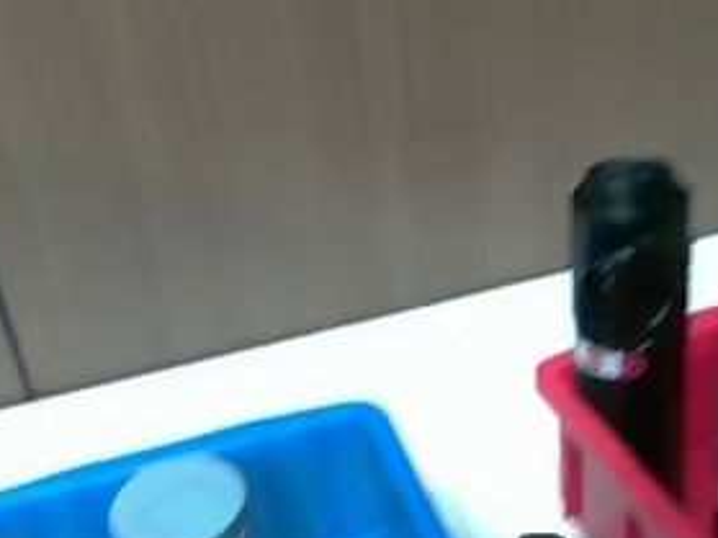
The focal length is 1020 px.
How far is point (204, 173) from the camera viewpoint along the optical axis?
529 mm

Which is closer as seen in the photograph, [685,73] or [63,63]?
[63,63]

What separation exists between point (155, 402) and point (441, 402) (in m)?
0.154

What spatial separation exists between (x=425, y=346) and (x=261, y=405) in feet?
0.328

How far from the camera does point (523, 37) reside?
1.797 feet

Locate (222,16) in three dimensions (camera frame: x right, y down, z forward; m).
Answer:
(-0.068, -0.124, 0.493)

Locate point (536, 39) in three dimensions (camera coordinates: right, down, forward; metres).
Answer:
(0.094, -0.123, 0.551)

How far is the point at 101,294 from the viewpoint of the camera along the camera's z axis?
544 mm

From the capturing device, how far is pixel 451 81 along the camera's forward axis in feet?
1.796

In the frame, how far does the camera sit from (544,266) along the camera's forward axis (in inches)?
24.56

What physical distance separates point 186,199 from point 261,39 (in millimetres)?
93

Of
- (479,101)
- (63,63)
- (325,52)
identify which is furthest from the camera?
(479,101)

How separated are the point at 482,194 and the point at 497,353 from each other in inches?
3.61

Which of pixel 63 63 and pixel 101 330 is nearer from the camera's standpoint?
pixel 63 63

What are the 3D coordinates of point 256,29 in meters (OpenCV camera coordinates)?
(-0.052, -0.119, 0.502)

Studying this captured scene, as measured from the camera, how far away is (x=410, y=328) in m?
0.591

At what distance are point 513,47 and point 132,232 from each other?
22.6 centimetres

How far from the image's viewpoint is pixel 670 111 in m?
0.597

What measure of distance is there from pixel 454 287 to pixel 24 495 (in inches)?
11.88

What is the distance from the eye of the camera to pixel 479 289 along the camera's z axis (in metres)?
0.618

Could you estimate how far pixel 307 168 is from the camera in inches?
21.48

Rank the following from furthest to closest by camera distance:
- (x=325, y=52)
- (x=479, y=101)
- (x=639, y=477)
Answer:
(x=479, y=101)
(x=325, y=52)
(x=639, y=477)

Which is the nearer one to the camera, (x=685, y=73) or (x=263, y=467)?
(x=263, y=467)
